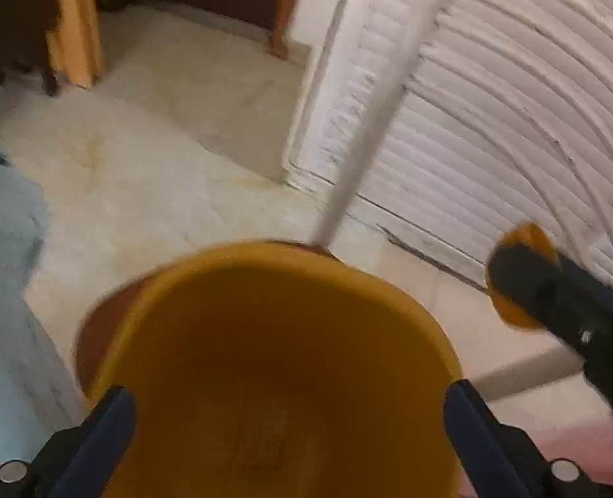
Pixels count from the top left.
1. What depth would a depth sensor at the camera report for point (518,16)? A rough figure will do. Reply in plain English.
About 24 centimeters.
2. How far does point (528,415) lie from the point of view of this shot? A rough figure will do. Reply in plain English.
Maybe 93 centimeters.
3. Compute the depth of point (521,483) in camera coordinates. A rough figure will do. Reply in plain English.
6 centimeters, roughly.
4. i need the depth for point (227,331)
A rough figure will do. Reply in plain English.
It's roughly 32 centimeters from the lens.
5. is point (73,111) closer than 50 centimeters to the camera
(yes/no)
No
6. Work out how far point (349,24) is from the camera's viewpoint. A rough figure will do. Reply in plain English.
Estimated at 68 centimeters.
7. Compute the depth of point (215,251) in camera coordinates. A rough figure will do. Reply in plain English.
Point (215,251) sits about 24 centimeters away.
